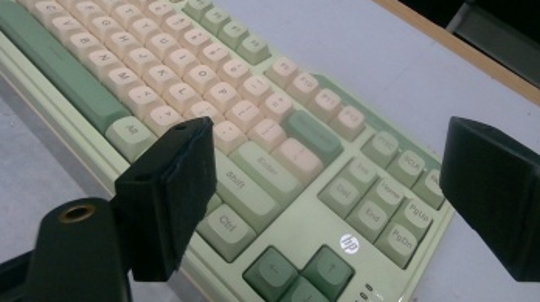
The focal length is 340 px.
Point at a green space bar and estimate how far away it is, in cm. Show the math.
Location: (47, 54)
Edges: (45, 75), (67, 53)
Apparent size = √((67 − 45)² + (75 − 53)²) = 31 px
True size ≈ 1.7 cm
Depth = focal length × true size ÷ apparent size = 340 × 1.7 ÷ 31 = 18.6 cm
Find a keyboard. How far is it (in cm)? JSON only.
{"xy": [124, 54], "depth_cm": 20.7}
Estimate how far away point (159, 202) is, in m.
0.066
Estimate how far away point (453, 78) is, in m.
0.364
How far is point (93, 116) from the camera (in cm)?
17.5
